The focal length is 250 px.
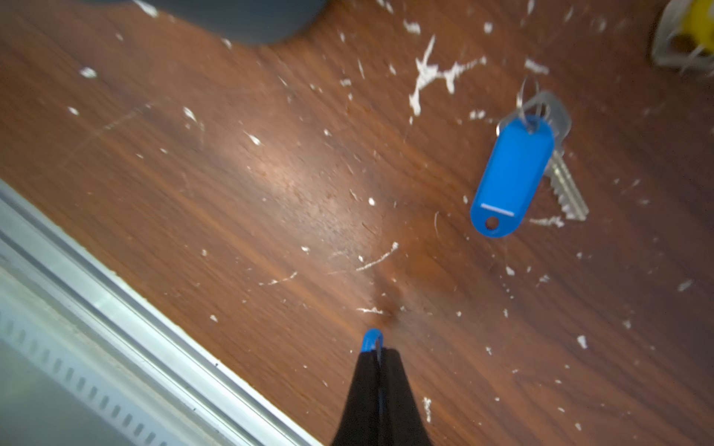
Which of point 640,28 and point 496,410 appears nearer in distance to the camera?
point 640,28

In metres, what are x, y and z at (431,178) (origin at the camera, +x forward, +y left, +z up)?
(0.119, -0.030, 0.020)

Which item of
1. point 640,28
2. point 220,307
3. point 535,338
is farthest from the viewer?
point 220,307

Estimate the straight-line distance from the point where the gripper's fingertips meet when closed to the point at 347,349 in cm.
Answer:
5.6

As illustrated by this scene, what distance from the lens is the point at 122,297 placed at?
16.3 cm

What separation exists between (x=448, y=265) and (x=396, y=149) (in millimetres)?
60

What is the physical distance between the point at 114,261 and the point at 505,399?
0.248 metres

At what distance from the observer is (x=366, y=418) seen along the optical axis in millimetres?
61

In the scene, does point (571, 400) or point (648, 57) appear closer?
point (648, 57)

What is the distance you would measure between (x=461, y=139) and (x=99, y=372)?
0.283 m

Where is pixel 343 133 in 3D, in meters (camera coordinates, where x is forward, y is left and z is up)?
(0.120, 0.013, 0.041)

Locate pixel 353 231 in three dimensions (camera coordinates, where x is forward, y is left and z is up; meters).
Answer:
(0.130, 0.008, -0.003)

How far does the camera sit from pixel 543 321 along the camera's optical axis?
0.127m

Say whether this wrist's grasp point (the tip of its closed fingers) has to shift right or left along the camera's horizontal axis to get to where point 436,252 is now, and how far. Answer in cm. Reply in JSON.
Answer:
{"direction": "right", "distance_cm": 3.3}

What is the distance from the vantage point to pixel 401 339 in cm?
14.0

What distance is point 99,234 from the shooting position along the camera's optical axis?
0.154 m

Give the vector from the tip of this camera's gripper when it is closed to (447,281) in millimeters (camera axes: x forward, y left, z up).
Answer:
(34, -40, 23)

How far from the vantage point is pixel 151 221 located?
147mm

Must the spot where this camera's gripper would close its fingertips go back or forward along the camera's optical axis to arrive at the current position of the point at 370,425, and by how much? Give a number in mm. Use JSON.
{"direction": "back", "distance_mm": 35}

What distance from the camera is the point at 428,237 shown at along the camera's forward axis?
0.125 m

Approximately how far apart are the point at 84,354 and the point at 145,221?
0.118m

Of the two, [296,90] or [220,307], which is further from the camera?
[220,307]

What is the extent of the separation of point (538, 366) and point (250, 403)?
0.177 m

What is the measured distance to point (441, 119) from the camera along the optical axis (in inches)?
4.45

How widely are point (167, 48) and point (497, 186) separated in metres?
0.170

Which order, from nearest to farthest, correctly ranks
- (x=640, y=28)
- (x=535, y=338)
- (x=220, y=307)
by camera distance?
(x=640, y=28)
(x=535, y=338)
(x=220, y=307)

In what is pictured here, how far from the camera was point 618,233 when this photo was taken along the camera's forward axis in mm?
113
